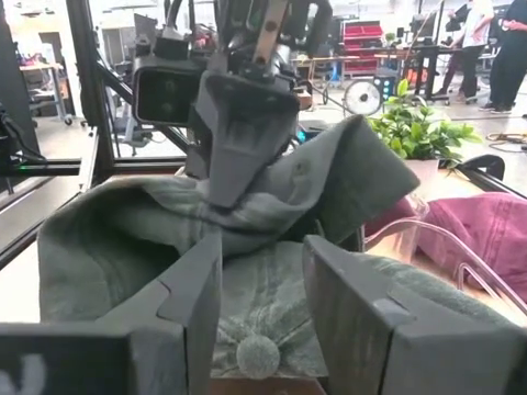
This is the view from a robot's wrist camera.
How far forward must the end effector still travel before its fingertips draw even with the maroon hat at (520, 237), in mm? No need to be exact. Answer in a sentence.
Moving straight along its axis, the tool tip reaches the level of the maroon hat at (520, 237) after 239 mm.

lateral offset of the maroon hat at (520, 237) from the gripper fingers, in mm? No need to be exact. Answer in a sentence.
The off-center distance of the maroon hat at (520, 237) from the gripper centerline is 299 mm to the right.

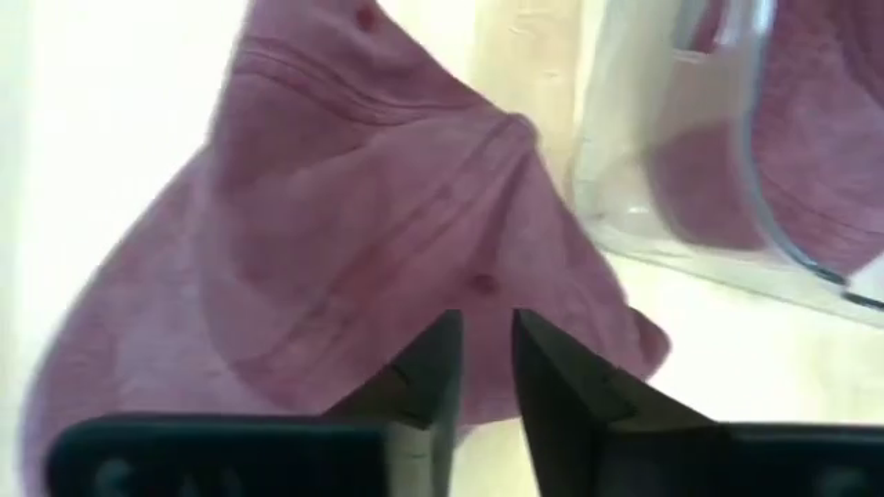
How far forward must the end effector still travel before its fingertips draw even with the maroon hat at (361, 213), in mm? No need to be exact. Answer in a sentence.
Moving straight along its axis, the tool tip reaches the level of the maroon hat at (361, 213) after 76 mm.

lateral offset of the maroon hat at (361, 213) from the gripper fingers, in mm? No need to be exact. Answer in a sentence.
The off-center distance of the maroon hat at (361, 213) from the gripper centerline is 44 mm to the left.

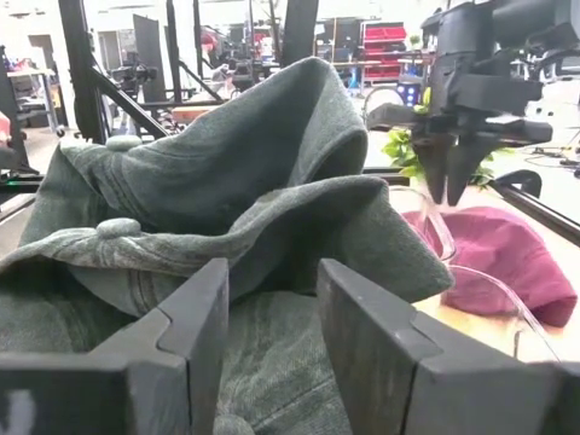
How far forward must the end effector still travel before its fingertips draw even with the maroon hat at (498, 245), in mm? No need to be exact. Answer in a sentence.
Moving straight along its axis, the tool tip reaches the level of the maroon hat at (498, 245) after 279 mm.

lateral offset of the maroon hat at (498, 245) from the gripper fingers, in mm? No need to be exact. Answer in a sentence.
The off-center distance of the maroon hat at (498, 245) from the gripper centerline is 267 mm to the right.

